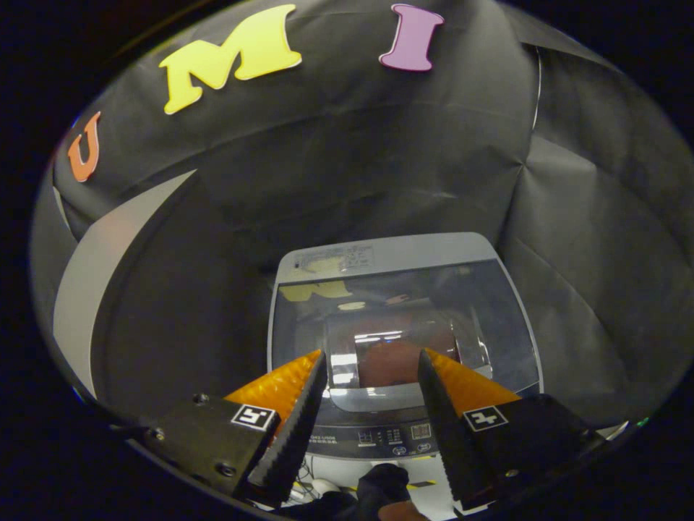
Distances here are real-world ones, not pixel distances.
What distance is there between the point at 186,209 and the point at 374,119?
0.51m

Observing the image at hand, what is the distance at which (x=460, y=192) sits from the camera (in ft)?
2.12

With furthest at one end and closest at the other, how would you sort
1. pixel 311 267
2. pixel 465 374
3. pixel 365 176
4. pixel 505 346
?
pixel 365 176 → pixel 311 267 → pixel 505 346 → pixel 465 374

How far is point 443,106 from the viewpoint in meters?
0.44

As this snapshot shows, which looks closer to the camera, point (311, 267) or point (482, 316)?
point (482, 316)

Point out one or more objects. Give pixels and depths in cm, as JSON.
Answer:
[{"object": "booth wall", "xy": [372, 159], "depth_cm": 61.4}, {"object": "washing machine", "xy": [405, 339], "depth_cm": 25.4}]

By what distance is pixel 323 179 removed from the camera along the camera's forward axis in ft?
2.14

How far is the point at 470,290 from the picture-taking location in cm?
27.0

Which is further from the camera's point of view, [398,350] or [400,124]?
[400,124]

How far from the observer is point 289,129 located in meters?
0.48

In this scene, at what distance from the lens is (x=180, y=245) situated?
211 mm

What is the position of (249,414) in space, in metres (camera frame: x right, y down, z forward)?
(-0.042, 0.069, 0.066)

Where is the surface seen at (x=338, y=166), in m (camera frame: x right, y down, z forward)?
(-0.031, -0.308, 0.622)

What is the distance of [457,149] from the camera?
0.54 meters

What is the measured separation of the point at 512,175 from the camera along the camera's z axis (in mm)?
506

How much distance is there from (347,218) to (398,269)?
558mm

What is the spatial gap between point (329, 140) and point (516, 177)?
1.791 feet

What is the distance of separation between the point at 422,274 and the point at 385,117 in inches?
19.39
